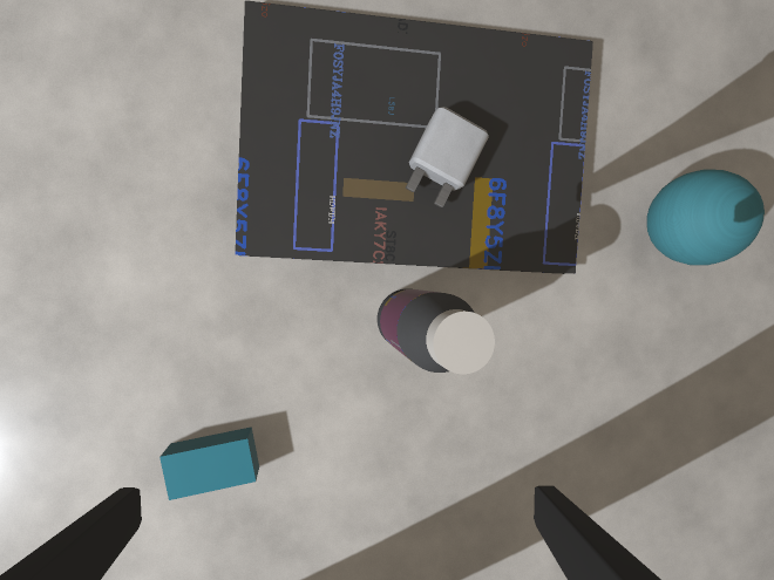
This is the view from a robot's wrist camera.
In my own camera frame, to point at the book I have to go up.
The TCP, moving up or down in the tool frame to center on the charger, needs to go 5.1 inches up.
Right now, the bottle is 4.6 inches from the gripper tips.
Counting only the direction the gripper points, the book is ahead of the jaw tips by 8.6 inches.
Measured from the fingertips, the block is 8.7 inches away.
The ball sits 12.4 inches from the gripper's fingertips.
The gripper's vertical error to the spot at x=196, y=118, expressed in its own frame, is 6.2 inches up.
